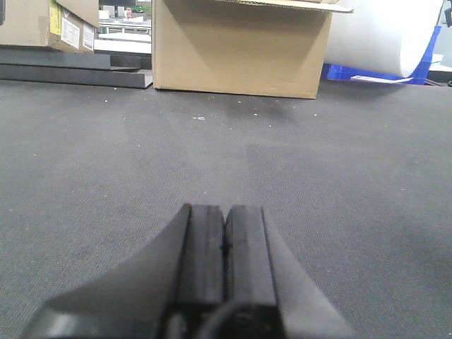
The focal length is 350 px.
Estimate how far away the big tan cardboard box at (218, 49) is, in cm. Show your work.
Physical size ≈ 44.7 cm
Edges: (152, 49), (325, 49)
Size in the image = 325 − 152 = 173 px
Distance = focal length × physical size ÷ size in the image = 350 × 44.7 ÷ 173 = 90.4 cm
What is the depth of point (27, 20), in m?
0.844
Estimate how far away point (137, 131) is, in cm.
63.4
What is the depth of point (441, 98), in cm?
107.5
